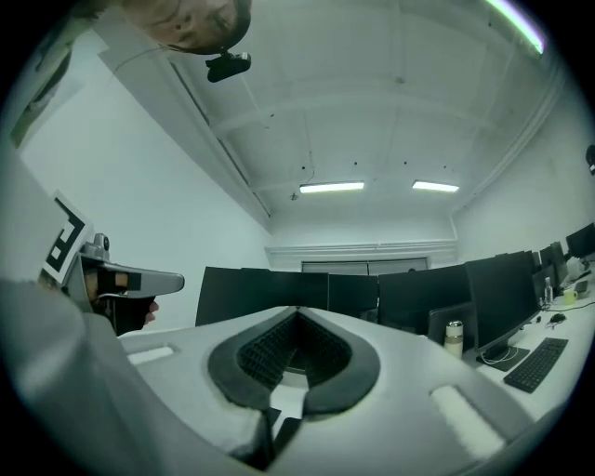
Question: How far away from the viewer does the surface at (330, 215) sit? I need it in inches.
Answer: 149.2

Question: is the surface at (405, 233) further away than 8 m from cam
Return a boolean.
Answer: false

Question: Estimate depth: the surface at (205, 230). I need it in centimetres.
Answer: 169.6

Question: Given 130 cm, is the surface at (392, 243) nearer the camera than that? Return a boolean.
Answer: false

